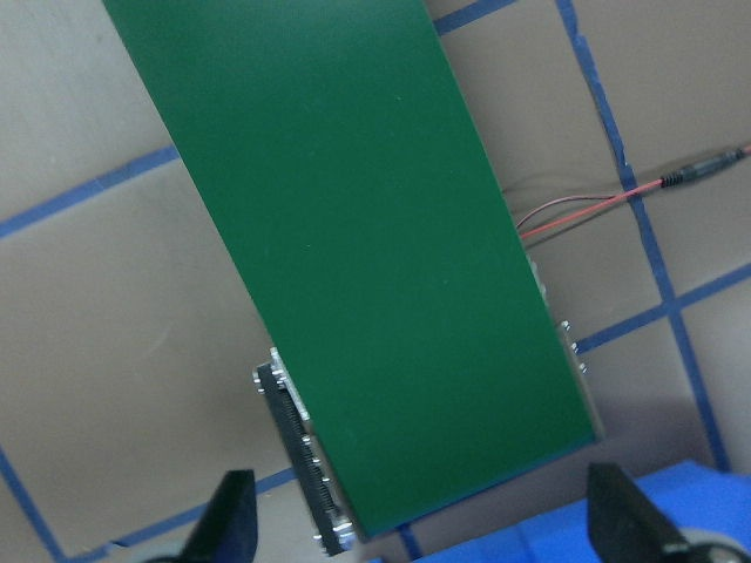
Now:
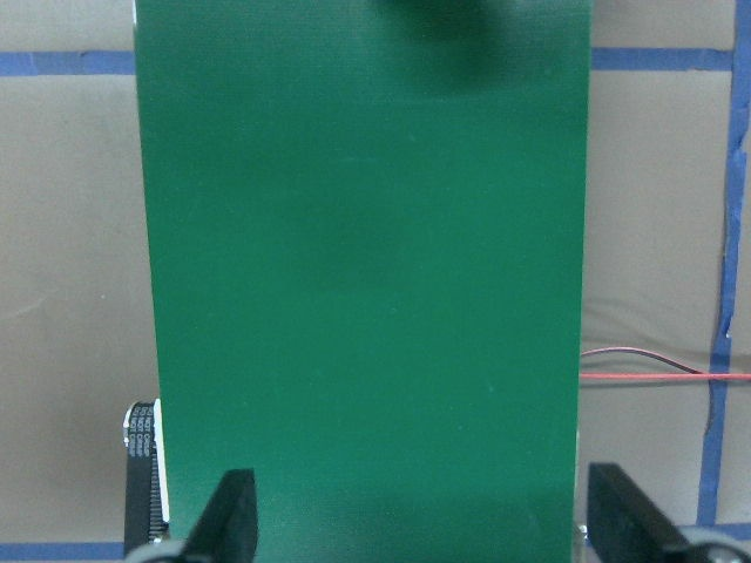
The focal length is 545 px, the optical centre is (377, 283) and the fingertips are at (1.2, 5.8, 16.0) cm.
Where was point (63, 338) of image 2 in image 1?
[189, 351]
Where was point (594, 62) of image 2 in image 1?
[453, 23]
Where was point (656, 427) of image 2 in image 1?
[606, 246]
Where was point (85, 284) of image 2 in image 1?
[189, 311]
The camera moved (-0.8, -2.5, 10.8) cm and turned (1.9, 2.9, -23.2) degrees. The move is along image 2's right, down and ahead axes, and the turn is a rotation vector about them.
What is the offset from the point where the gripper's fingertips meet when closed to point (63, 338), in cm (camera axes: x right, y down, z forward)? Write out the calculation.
Match in image 1: (189, 351)
Lens distortion: small
Without the rotation = (189, 351) rotated by (-1.9, -2.9, 23.2) degrees = (142, 283)
Disparity in x = 142 − 63 = 79 px
Pixels from centre = 142 − 377 = -235 px
Depth = (focal length × move right − pixels from centre × move ahead) / disparity = (545 × (-0.8) − (-235) × 10.8) / 79 = (-436 − (-2538)) / 79 = 2102 / 79 = 26.6 cm
Right of the camera = (x − centre x) × depth / focal length = (63 − 377) × 26.6 / 545 = -15.3 cm
Down from the camera = (y − centre y) × depth / focal length = (338 − 283) × 26.6 / 545 = 2.7 cm
Offset = (right, down, depth) − fingertips = (-15.3, 2.7, 26.6) − (1.2, 5.8, 16.0) = (-16.5, -3.1, 10.6) cm
Would closing now pinch that exact spot? no
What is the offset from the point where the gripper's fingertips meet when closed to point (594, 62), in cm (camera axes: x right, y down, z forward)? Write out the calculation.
Match in image 1: (453, 23)
Lens distortion: small
Without the rotation = (453, 23) rotated by (-1.9, -2.9, 23.2) degrees = (515, 91)
Disparity in x = 515 − 594 = -79 px
Pixels from centre = 515 − 377 = 138 px
Depth = (focal length × move right − pixels from centre × move ahead) / disparity = (545 × (-0.8) − 138 × 10.8) / (-79) = (-436 − 1490.4) / (-79) = -1926.4 / (-79) = 24.4 cm
Right of the camera = (x − centre x) × depth / focal length = (594 − 377) × 24.4 / 545 = 9.7 cm
Down from the camera = (y − centre y) × depth / focal length = (62 − 283) × 24.4 / 545 = -9.9 cm
Offset = (right, down, depth) − fingertips = (9.7, -9.9, 24.4) − (1.2, 5.8, 16.0) = (8.5, -15.7, 8.4) cm
Would closing now pinch that exact spot? no
